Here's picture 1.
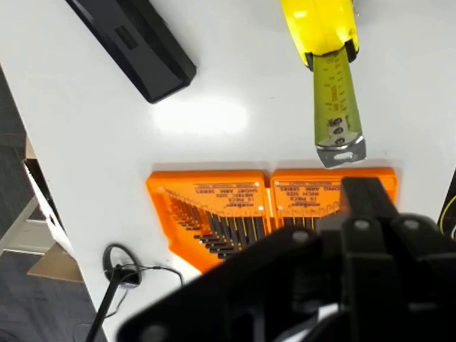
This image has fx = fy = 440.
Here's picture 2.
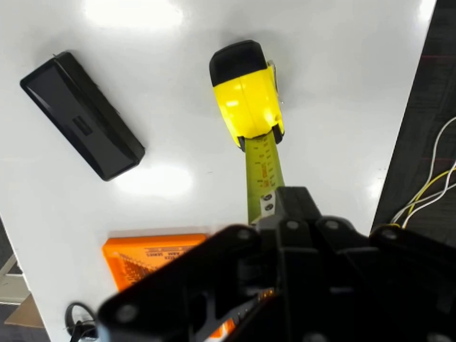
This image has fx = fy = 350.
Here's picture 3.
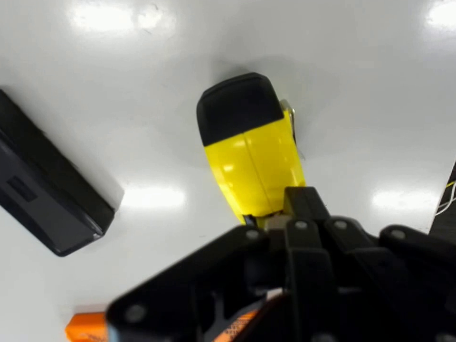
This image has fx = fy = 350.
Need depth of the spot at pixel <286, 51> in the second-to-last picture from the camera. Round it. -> The distance from the camera to the spot at pixel <286, 51> in the second-to-last picture is 12 inches.
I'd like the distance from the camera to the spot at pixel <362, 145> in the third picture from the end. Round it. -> The spot at pixel <362, 145> in the third picture from the end is at a depth of 8 inches.
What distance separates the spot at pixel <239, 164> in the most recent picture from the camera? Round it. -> By my estimate, the spot at pixel <239, 164> in the most recent picture is 7 inches from the camera.
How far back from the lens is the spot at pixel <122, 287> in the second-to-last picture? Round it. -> The camera sees the spot at pixel <122, 287> in the second-to-last picture at a depth of 18 inches.
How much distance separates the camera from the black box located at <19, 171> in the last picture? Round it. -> Looking through the camera, the black box located at <19, 171> in the last picture is about 9 inches away.
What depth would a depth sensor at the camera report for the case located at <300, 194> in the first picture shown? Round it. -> The case located at <300, 194> in the first picture shown sits 18 inches from the camera.
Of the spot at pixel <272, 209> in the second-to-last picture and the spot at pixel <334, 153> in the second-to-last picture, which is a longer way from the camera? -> Checking the spot at pixel <272, 209> in the second-to-last picture against the spot at pixel <334, 153> in the second-to-last picture, the farther from the camera turns out to be the spot at pixel <334, 153> in the second-to-last picture.
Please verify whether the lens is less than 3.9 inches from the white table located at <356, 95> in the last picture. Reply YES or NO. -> NO
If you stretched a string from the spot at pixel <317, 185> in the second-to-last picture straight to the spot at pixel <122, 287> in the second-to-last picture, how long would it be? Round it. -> The straight-line distance between the spot at pixel <317, 185> in the second-to-last picture and the spot at pixel <122, 287> in the second-to-last picture is 11 inches.
